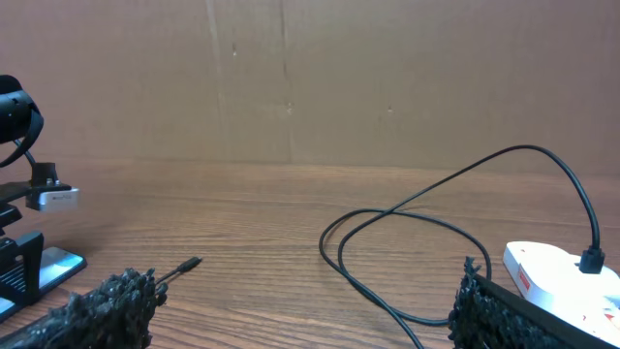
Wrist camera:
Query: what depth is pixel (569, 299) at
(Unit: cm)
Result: about 25.5 centimetres
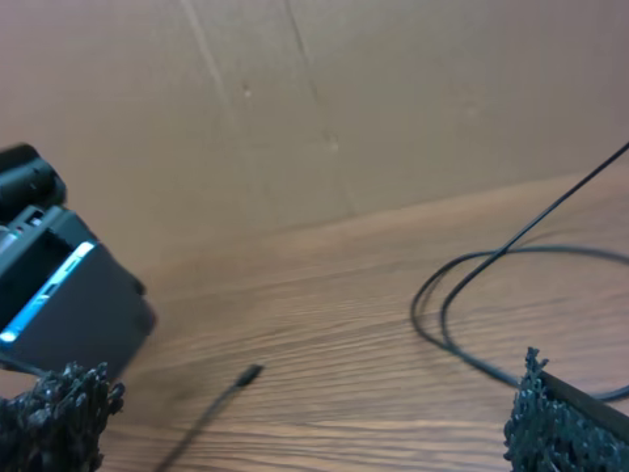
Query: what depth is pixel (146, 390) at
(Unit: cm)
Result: about 44.1 centimetres
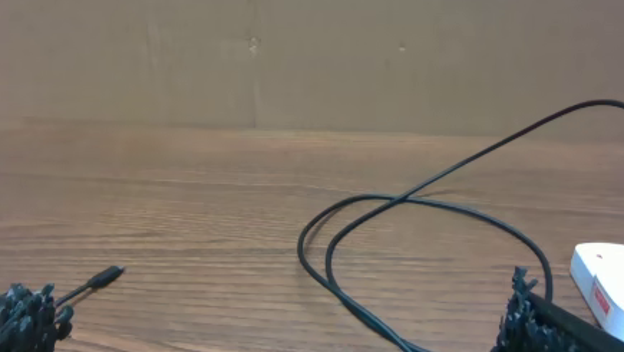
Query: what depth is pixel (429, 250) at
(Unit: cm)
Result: about 41.5 centimetres
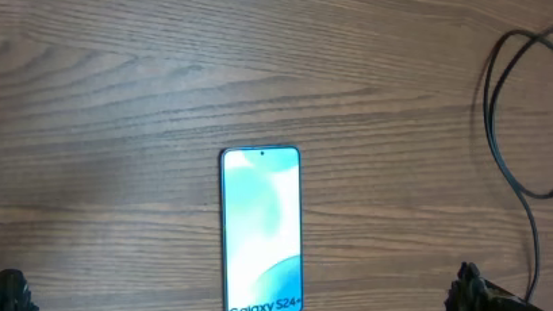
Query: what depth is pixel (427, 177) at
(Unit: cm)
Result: about 48.6 centimetres
